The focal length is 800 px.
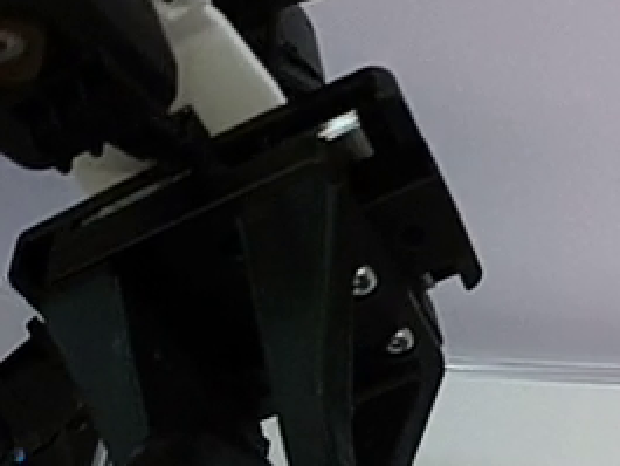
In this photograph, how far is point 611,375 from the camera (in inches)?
28.61

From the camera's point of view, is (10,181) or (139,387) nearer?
(139,387)

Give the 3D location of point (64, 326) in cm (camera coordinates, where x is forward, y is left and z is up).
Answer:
(15.7, 5.0, -1.9)

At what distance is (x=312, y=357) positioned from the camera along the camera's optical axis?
13.3 cm

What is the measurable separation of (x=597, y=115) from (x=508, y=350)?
0.26m

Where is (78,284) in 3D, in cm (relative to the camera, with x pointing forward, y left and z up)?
(16.0, 4.8, -1.1)

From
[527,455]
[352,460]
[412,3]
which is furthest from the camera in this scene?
[527,455]

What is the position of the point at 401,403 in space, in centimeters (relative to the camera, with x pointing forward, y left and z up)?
(16.5, -1.9, -3.6)

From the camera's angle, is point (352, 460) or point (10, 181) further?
point (10, 181)

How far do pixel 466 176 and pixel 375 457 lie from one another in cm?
50.6

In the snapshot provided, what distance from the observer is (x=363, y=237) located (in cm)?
15.8

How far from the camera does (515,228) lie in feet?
2.18

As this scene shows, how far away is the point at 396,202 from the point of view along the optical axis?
0.574ft

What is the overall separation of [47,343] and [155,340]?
14.03 inches

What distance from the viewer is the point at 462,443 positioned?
2.039 feet

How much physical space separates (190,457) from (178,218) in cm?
5.8

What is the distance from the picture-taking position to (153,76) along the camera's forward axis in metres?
0.13

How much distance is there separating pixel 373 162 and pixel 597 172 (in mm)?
504

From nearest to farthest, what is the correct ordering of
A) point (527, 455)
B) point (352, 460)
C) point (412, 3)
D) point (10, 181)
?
1. point (352, 460)
2. point (412, 3)
3. point (527, 455)
4. point (10, 181)

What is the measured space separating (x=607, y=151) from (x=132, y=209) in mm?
523

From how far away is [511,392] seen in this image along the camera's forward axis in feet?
2.18

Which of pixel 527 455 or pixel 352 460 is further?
pixel 527 455

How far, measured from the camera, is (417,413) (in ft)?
0.54
